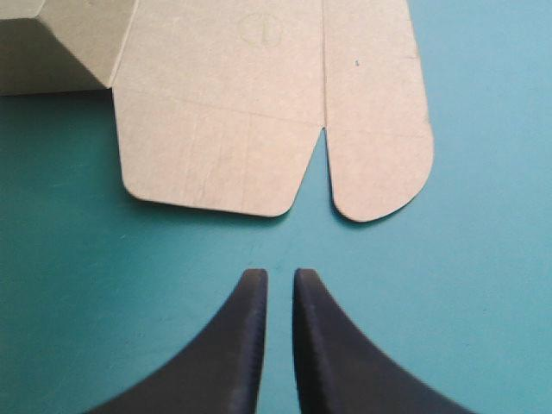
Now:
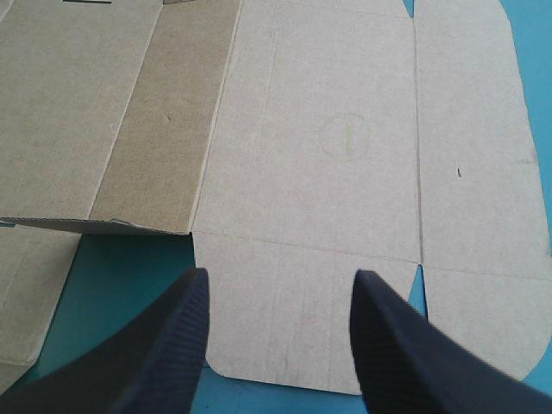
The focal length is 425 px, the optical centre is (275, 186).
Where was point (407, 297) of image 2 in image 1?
[312, 149]
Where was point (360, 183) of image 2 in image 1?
[274, 64]
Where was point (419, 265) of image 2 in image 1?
[323, 127]
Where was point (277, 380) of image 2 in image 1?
[194, 203]
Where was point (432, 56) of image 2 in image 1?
out of view
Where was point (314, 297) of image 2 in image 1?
[230, 144]
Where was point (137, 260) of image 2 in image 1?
[53, 114]
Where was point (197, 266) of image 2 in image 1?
[118, 112]
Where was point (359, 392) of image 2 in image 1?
[269, 214]
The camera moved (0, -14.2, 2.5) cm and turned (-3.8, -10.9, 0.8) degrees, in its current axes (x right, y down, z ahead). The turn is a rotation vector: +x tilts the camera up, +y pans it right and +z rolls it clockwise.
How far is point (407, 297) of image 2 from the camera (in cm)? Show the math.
In image 1: (312, 149)
Lens distortion: small
Corrected for the turn = (312, 149) rotated by (3.8, 10.9, -0.8) degrees = (396, 117)
Disparity in y = 117 − 297 = -180 px
Pixels from centre = 117 − 186 = -69 px
Depth = (focal length × move down − pixels from centre × move ahead) / disparity = (425 × (-14.2) − (-69) × 2.5) / (-180) = (-6035 − (-172.5)) / (-180) = -5862.5 / (-180) = 32.6 cm
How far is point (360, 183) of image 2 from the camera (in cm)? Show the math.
In image 1: (274, 64)
Lens distortion: small
Corrected for the turn = (274, 64) rotated by (3.8, 10.9, -0.8) degrees = (355, 30)
Disparity in y = 30 − 183 = -153 px
Pixels from centre = 30 − 186 = -156 px
Depth = (focal length × move down − pixels from centre × move ahead) / disparity = (425 × (-14.2) − (-156) × 2.5) / (-153) = (-6035 − (-390)) / (-153) = -5645 / (-153) = 36.9 cm
